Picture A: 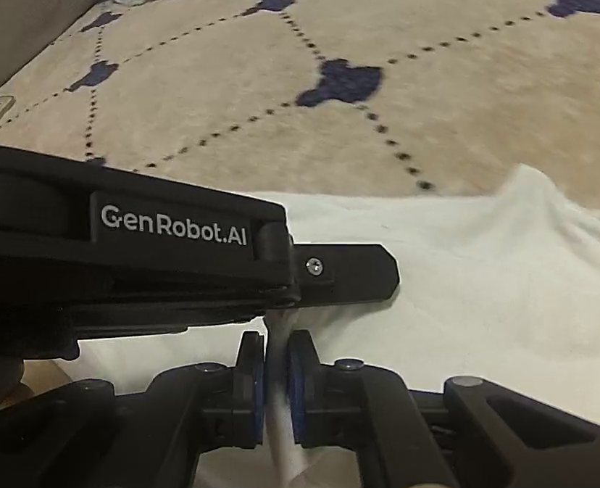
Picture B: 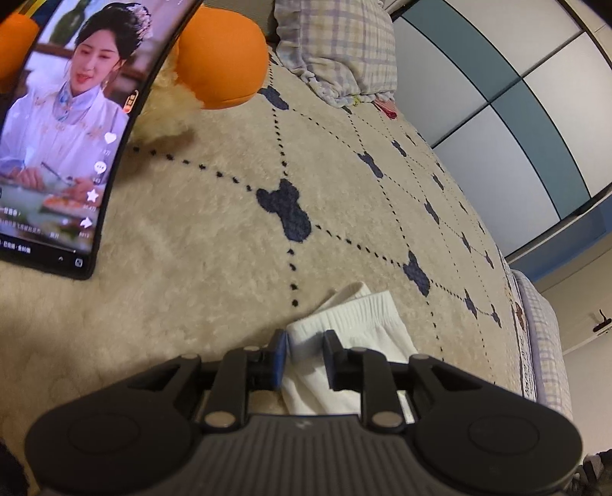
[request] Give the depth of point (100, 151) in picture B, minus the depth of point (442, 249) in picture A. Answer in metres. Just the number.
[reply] -0.136
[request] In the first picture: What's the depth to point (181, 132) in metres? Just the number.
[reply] 0.395
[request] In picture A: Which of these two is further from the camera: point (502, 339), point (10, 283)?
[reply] point (502, 339)
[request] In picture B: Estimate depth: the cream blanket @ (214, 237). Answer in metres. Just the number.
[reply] 0.179
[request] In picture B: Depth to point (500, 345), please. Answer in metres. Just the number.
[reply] 0.506
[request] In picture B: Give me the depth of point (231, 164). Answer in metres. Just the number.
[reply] 0.224
